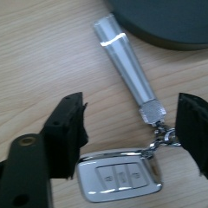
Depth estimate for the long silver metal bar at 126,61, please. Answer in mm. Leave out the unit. 135
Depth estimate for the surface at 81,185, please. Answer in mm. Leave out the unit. 154
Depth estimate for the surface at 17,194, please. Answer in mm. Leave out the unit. 49
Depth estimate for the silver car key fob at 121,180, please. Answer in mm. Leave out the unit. 147
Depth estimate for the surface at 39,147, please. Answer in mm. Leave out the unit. 67
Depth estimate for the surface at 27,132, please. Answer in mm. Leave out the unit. 172
